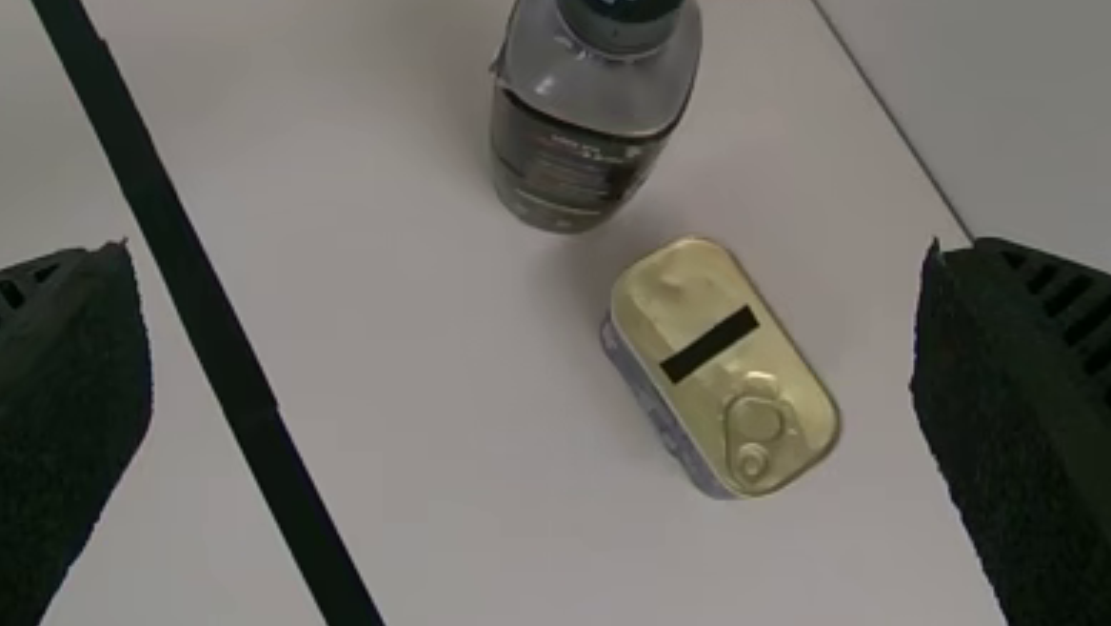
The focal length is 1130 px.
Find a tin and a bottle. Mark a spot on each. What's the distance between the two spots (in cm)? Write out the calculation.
Tin: at (689, 333), depth ≈ 43.1 cm
Bottle: at (595, 67), depth ≈ 36.2 cm
Difference in the image plane ≈ 10.0 cm
Depth difference = 43.1 − 36.2 = 6.9 cm
Distance = √(difference in the image plane² + depth difference²) = √(10.0² + 6.9²) = 12.1 cm
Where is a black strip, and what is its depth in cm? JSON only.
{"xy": [201, 301], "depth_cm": 45.0}
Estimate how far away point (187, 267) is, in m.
0.453
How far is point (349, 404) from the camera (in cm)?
44.5
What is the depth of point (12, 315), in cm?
9.8
